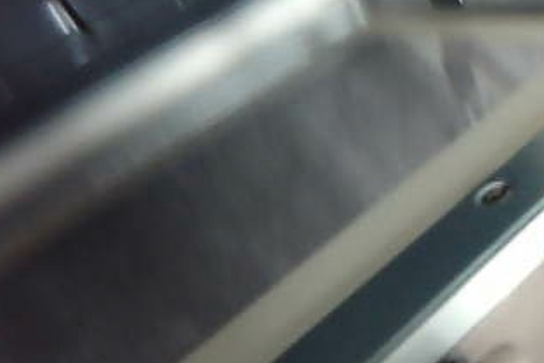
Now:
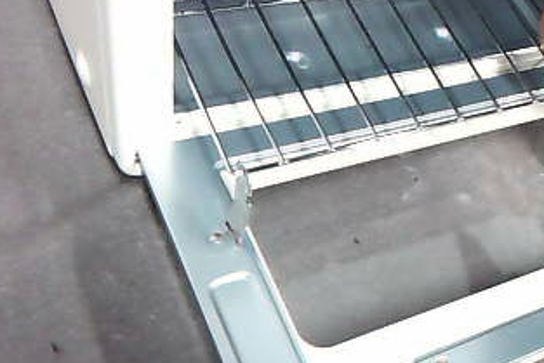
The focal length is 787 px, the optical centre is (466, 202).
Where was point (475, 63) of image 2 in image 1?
[136, 84]
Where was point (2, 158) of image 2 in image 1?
out of view
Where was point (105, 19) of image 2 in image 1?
out of view
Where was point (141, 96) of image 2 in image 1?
out of view
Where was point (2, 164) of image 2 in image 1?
out of view
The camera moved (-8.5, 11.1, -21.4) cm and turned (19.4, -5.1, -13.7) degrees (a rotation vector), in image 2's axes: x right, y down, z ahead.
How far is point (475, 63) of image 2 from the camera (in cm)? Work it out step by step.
Same point in image 1: (136, 84)
Lens distortion: small
Corrected for the turn = (136, 84) rotated by (-19.4, 5.1, 13.7) degrees = (222, 286)
Shift in x = 222 - 475 = -253 px
Pixels from centre = 222 - 466 = -244 px
Depth = (focal length * move right - pixels from centre * move ahead) / shift = (787 * (-8.5) - (-244) * (-21.4)) / (-253) = (-6689.5 - 5221.6) / (-253) = -11911.1 / (-253) = 47.1 cm
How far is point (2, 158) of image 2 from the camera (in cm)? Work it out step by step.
Same point in image 1: out of view, so can't triangulate
Estimated depth ≈ 38.5 cm
